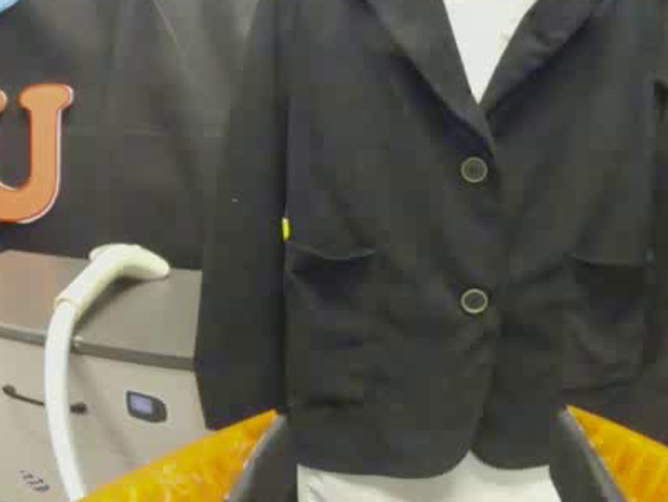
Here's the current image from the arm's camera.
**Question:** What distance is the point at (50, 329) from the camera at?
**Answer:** The camera is 18.7 in from the point at (50, 329).

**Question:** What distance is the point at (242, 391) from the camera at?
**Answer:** The camera is 19.1 in from the point at (242, 391).

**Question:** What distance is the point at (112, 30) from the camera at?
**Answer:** The camera is 33.5 in from the point at (112, 30).

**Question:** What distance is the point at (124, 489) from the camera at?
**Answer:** The camera is 4.2 in from the point at (124, 489).

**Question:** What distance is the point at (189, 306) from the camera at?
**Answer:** The camera is 25.1 in from the point at (189, 306).

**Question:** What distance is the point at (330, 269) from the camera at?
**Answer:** The camera is 18.0 in from the point at (330, 269).

